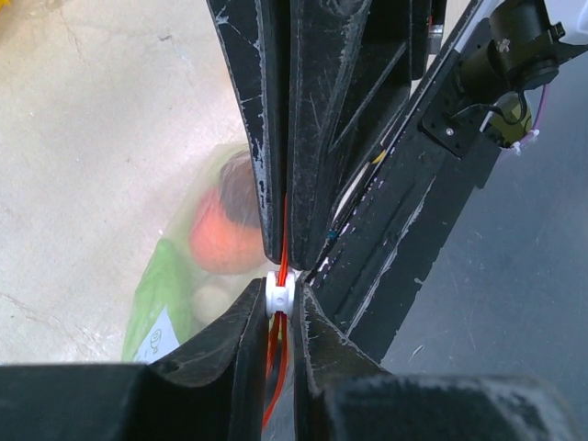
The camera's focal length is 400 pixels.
farther one between point (231,73) and point (492,333):
point (492,333)
point (405,122) depth (from camera) (millimetres):
474
point (552,238) z distance from camera (millimetres):
504
Euclidean distance point (582,114) to point (417,372) (millimetres):
440
point (223,209) z-depth (millimetres):
403
point (231,73) / point (405,122) distance (millimetres):
402
